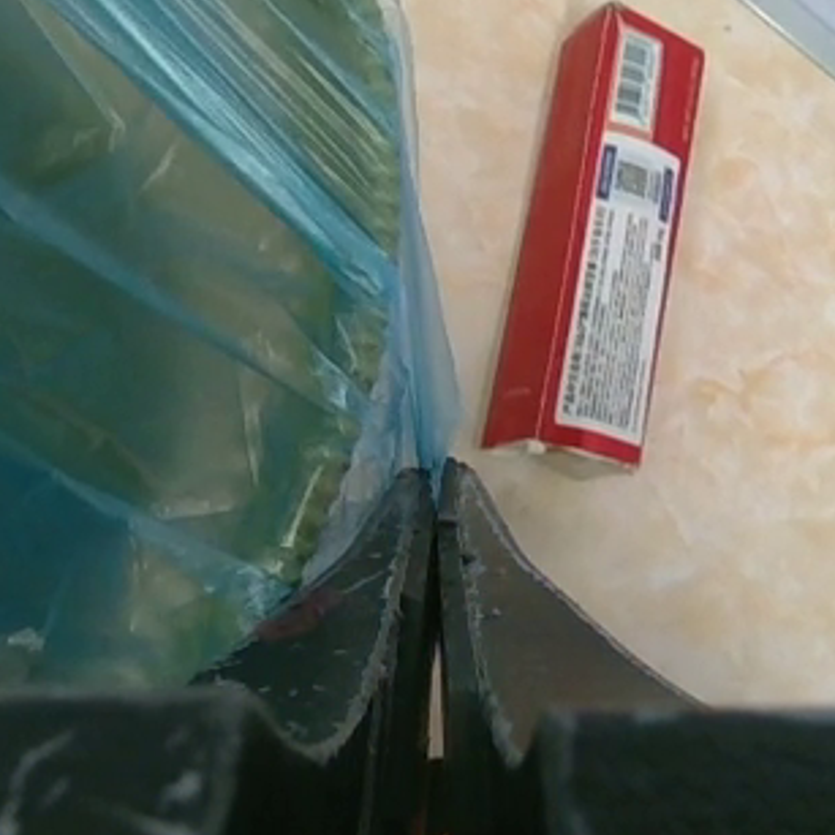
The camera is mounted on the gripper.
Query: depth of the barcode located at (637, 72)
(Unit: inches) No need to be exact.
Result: about 17 in
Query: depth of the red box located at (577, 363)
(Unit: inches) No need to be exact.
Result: about 15 in
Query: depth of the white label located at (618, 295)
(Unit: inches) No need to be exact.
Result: about 16 in
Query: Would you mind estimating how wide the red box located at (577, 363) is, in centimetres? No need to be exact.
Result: about 6 cm
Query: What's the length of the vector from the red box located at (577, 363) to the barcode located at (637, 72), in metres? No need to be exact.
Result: about 0.13 m
